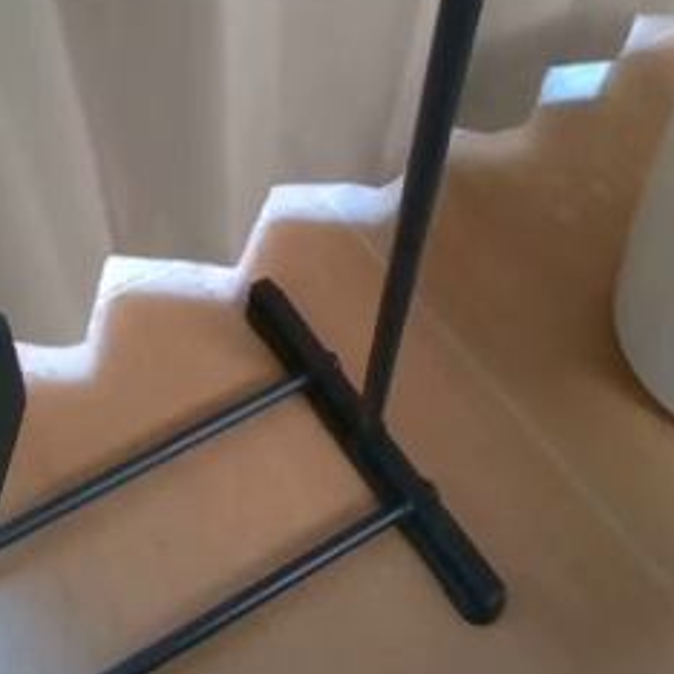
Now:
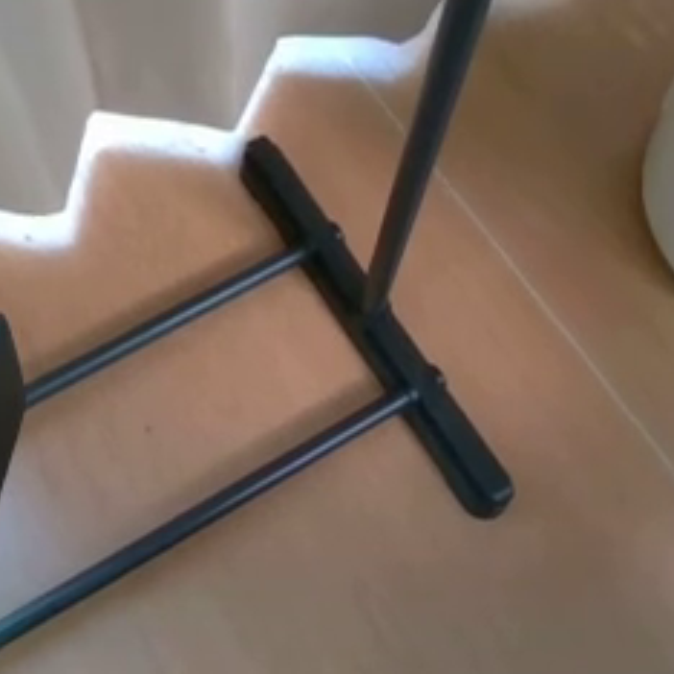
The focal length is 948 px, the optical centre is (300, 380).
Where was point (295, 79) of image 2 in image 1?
[290, 224]
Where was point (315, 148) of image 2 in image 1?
[311, 288]
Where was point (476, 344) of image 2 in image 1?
[466, 461]
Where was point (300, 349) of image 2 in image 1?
[302, 469]
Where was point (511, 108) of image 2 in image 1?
[491, 251]
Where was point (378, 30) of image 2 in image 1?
[362, 177]
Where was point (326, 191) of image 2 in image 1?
[323, 326]
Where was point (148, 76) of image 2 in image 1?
[162, 226]
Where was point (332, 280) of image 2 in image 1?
[331, 405]
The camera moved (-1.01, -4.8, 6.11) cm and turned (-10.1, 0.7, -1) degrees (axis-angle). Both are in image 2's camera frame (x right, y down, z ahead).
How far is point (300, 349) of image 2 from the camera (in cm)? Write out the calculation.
Match in image 1: (302, 469)
Lens distortion: small
Without the rotation = (302, 469) rotated by (10.1, -0.7, 1) degrees = (290, 301)
Disparity in y = 301 − 349 = -48 px
Pixels from centre = 301 − 380 = -79 px
Depth = (focal length × move down − pixels from centre × move ahead) ÷ disparity = (948 × (-4.8) − (-79) × 6.11) ÷ (-48) = (-4550.4 − (-482.69)) ÷ (-48) = -4067.71 ÷ (-48) = 84.7 cm
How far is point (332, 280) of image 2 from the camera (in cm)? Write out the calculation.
Match in image 1: (331, 405)
Lens distortion: small
Without the rotation = (331, 405) rotated by (10.1, -0.7, 1) degrees = (321, 237)
Disparity in y = 237 − 280 = -43 px
Pixels from centre = 237 − 380 = -143 px
Depth = (focal length × move down − pixels from centre × move ahead) ÷ disparity = (948 × (-4.8) − (-143) × 6.11) ÷ (-43) = (-4550.4 − (-873.73)) ÷ (-43) = -3676.67 ÷ (-43) = 85.5 cm
